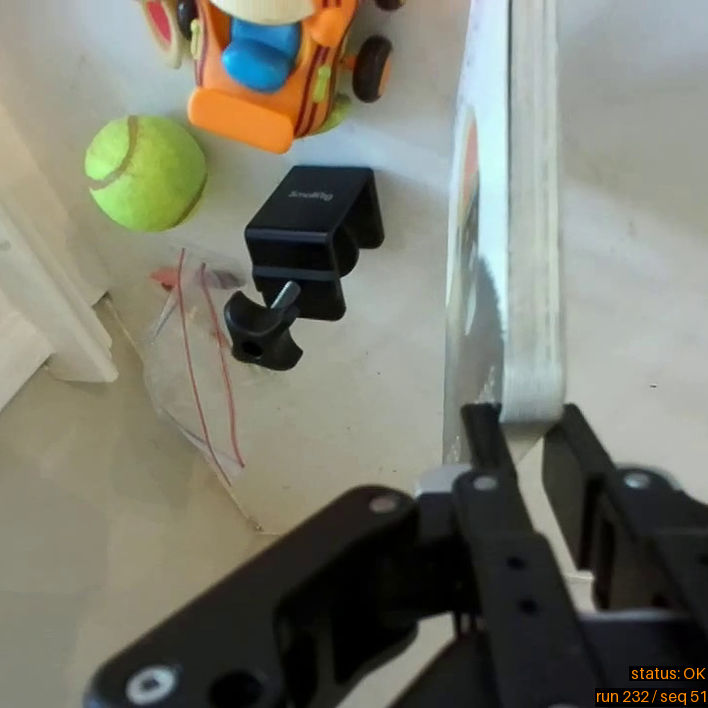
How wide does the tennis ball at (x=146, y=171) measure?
Roughly 6.5 centimetres.

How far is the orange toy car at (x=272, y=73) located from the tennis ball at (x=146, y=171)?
Roughly 11.4 centimetres.

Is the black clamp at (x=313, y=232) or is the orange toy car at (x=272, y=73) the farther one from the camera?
The black clamp.

